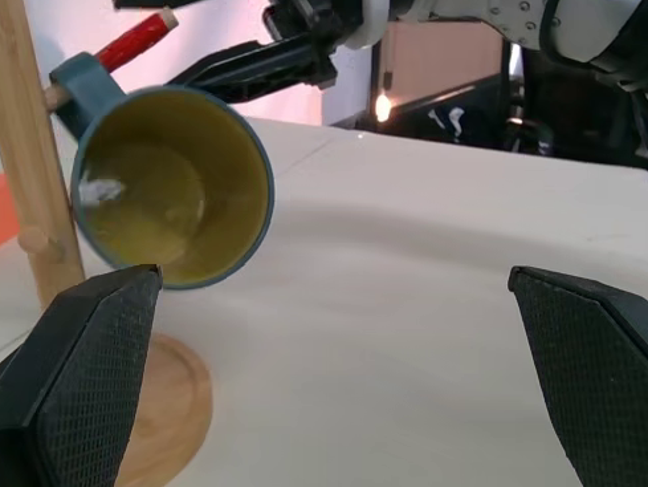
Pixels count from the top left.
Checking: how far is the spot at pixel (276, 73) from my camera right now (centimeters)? 24.5 centimeters.
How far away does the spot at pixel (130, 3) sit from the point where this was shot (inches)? 9.8 inches.
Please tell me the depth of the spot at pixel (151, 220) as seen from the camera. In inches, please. 9.6 inches.
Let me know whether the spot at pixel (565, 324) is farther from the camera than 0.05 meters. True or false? True.
